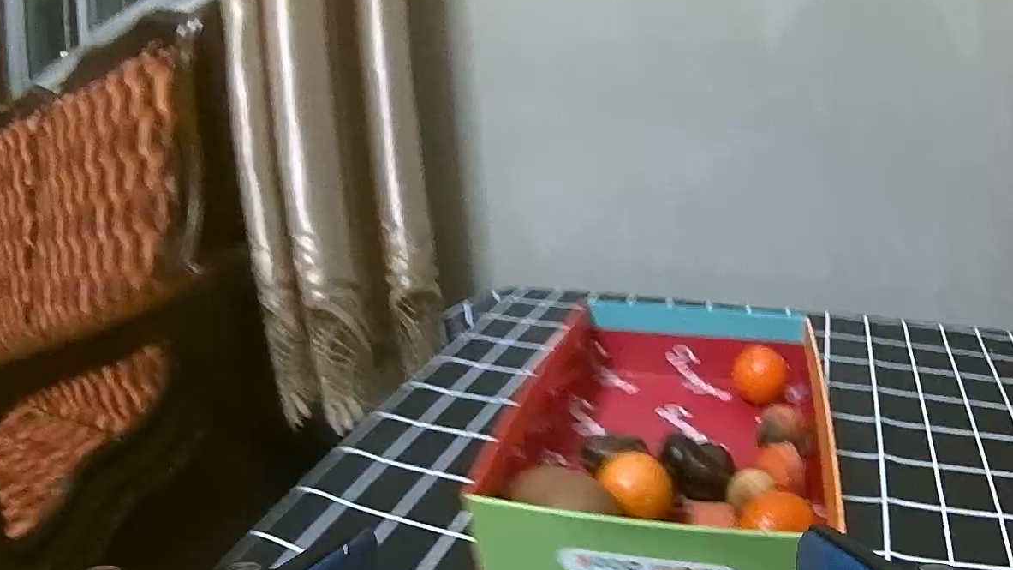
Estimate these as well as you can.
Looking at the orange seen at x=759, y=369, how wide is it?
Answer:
Somewhere near 38 mm.
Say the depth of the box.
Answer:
Somewhere near 483 mm.
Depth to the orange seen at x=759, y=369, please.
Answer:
426 mm from the camera.
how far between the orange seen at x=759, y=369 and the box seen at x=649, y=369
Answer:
I'd say 91 mm.
